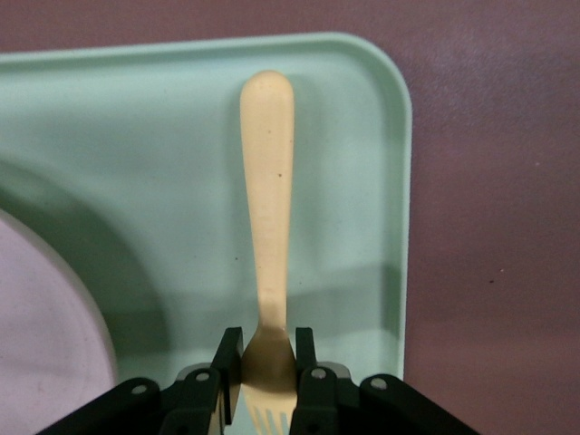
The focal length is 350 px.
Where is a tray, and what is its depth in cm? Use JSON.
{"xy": [121, 168], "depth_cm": 15.7}
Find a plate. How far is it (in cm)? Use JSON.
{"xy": [57, 362], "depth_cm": 18.1}
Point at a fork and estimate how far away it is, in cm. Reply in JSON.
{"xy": [266, 100], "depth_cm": 12.3}
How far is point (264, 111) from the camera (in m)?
0.124
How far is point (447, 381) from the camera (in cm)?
19.6
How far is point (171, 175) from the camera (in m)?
0.159
